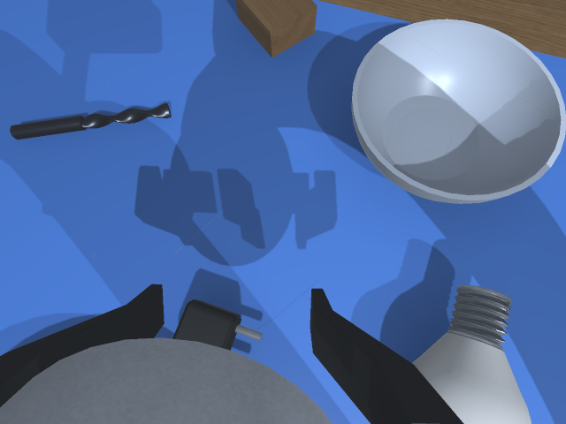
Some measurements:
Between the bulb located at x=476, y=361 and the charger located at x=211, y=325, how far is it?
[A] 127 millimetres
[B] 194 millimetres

A

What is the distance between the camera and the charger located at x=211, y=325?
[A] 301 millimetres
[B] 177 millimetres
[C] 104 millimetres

B

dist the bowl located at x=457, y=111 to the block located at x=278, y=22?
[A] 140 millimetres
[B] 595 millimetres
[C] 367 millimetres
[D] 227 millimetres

A

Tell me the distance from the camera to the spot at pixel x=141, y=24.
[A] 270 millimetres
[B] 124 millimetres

A

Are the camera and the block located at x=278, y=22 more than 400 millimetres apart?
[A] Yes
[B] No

B

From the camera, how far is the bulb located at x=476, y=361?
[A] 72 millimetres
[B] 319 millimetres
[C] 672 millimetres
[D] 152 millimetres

D

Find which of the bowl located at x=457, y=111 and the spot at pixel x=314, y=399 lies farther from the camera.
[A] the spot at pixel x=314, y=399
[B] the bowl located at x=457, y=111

B

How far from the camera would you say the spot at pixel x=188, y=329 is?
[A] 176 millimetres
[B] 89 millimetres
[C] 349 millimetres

A

